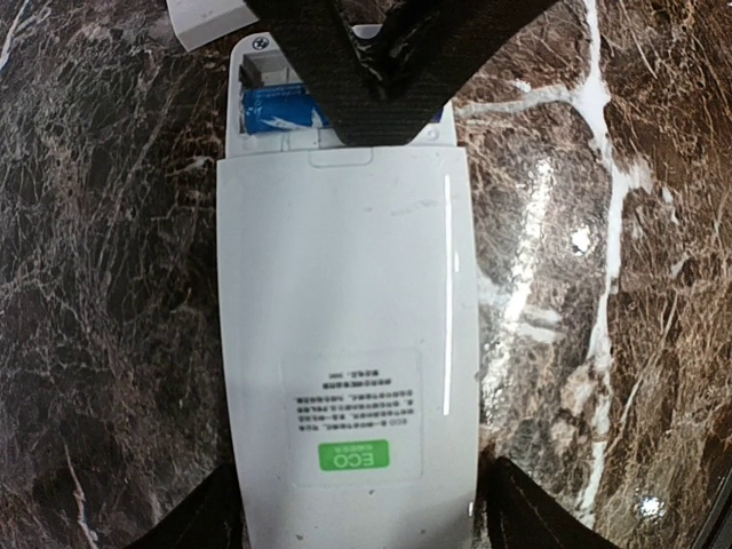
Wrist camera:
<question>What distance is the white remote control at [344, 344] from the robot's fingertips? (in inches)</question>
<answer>The gap between the jaw tips and the white remote control at [344, 344] is about 1.7 in.</answer>
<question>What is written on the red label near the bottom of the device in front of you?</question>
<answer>The label is green rather than red, and it reads ECO, appearing upside down.</answer>
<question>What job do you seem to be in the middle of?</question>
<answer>Handling a remote's batteries</answer>
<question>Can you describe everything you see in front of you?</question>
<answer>A white remote control lies face down on a dark brown, marble-patterned surface with white veins, its battery compartment open and a blue battery visible inside. A dark gripper reaches over the compartment from the top, and more dark gripper parts show at the bottom edge. Part of another white object is visible at the top, and bright light reflects off the shiny surface.</answer>
